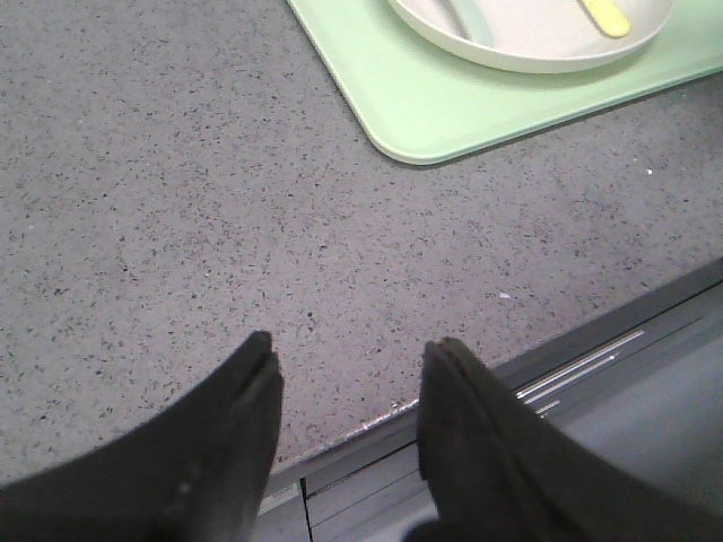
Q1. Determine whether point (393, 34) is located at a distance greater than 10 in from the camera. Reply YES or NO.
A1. YES

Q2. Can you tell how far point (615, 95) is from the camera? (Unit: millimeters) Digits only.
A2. 369

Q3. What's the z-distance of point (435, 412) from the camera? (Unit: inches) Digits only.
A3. 4.4

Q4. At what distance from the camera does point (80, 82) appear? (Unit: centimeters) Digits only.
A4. 36.2

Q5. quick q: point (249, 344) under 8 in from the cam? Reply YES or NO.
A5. YES

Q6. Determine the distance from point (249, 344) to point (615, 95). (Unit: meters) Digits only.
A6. 0.342

